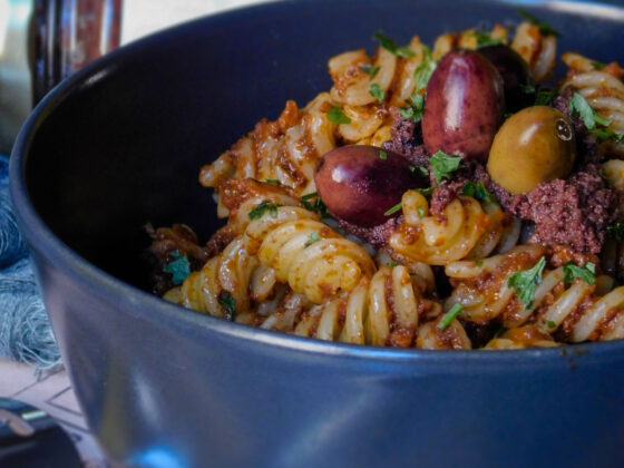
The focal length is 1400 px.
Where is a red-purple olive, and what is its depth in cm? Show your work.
Position in the image: (462, 105)
Edges: (456, 154), (470, 50)
Apparent size = √((470 − 456)² + (154 − 50)²) = 105 px
Real size ≈ 2.4 cm
Depth = focal length × real size ÷ apparent size = 1400 × 2.4 ÷ 105 = 32.0 cm
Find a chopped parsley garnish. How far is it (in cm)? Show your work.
Position in the image: (527, 282)
Edges: (519, 299), (542, 257)
Apparent size = √((542 − 519)² + (299 − 257)²) = 48 px
Real size ≈ 1.0 cm
Depth = focal length × real size ÷ apparent size = 1400 × 1.0 ÷ 48 = 29.2 cm
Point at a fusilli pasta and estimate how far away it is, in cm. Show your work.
Position in the image: (452, 231)
Edges: (392, 234), (519, 228)
Apparent size = √((519 − 392)² + (234 − 228)²) = 127 px
Real size ≈ 2.8 cm
Depth = focal length × real size ÷ apparent size = 1400 × 2.8 ÷ 127 = 30.9 cm
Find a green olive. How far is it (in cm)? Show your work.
Position in the image: (532, 149)
Edges: (495, 181), (567, 119)
Apparent size = √((567 − 495)² + (181 − 119)²) = 95 px
Real size ≈ 2.1 cm
Depth = focal length × real size ÷ apparent size = 1400 × 2.1 ÷ 95 = 30.9 cm
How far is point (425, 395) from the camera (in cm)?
26.5
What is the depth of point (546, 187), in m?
0.315
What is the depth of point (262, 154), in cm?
36.9
